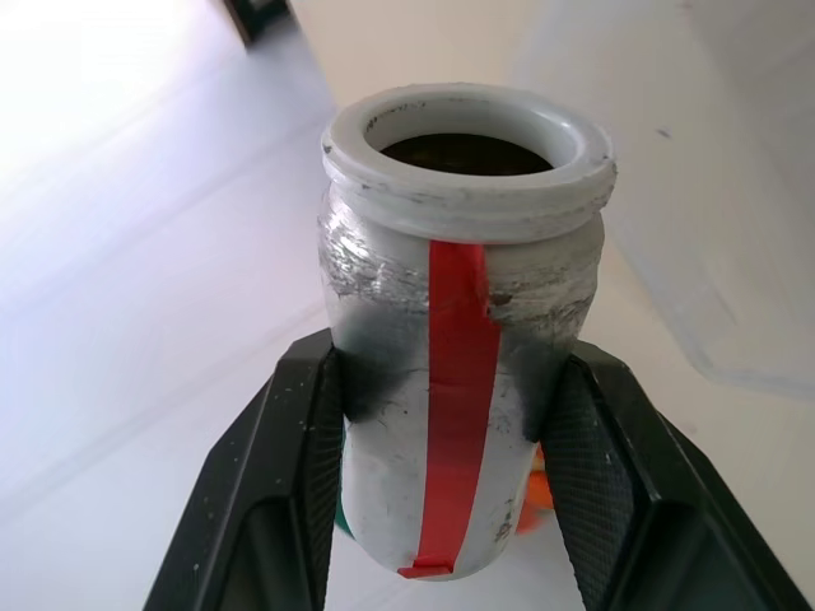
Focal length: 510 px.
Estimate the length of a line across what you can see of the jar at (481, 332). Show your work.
Physical span ≈ 3.8 cm
Opposite edges: (331, 325), (574, 337)
Apparent span = √((574 - 331)² + (337 - 325)²) = 243 px
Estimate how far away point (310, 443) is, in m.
0.064
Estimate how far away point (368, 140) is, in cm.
7.4
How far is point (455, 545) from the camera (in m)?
0.102
